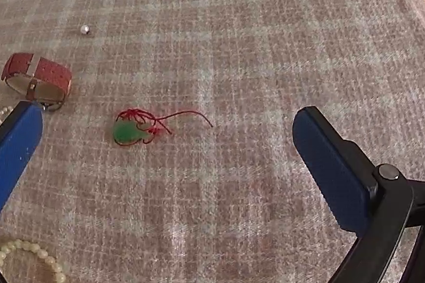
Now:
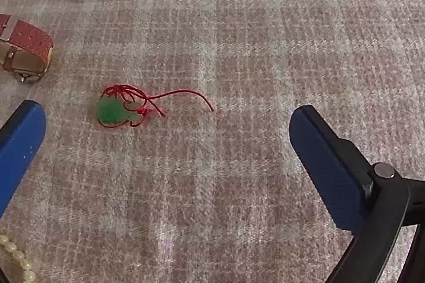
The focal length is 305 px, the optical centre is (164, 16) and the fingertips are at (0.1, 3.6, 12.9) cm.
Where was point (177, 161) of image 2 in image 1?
[184, 171]
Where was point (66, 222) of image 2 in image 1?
[91, 228]
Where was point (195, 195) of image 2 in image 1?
[201, 198]
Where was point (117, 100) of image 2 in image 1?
[131, 122]
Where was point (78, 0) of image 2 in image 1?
[89, 36]
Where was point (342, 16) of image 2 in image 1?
[323, 38]
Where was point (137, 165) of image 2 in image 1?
[150, 176]
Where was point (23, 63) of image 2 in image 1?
[44, 93]
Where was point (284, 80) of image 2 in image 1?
[272, 98]
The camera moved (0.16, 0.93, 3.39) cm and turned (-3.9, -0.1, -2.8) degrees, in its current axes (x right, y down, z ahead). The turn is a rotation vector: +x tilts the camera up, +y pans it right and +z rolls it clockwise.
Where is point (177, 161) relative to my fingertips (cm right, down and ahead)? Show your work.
In image 1: (184, 171)
Lens distortion: too large to triangulate
Depth ≈ 16.0 cm
Right of the camera ≈ 0.7 cm
Down from the camera ≈ 8.3 cm
Offset = (right, down, depth) − fingertips = (0.7, 8.3, 16.0) − (0.1, 3.6, 12.9) = (0.6, 4.7, 3.1) cm
Would closing now pinch that exact spot? no
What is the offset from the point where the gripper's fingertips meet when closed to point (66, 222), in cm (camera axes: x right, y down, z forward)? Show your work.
In image 1: (91, 228)
Lens distortion: too large to triangulate
Depth ≈ 14.2 cm
Right of the camera ≈ -5.8 cm
Down from the camera ≈ 12.2 cm
Offset = (right, down, depth) − fingertips = (-5.8, 12.2, 14.2) − (0.1, 3.6, 12.9) = (-5.9, 8.6, 1.3) cm
Would closing now pinch that exact spot? no
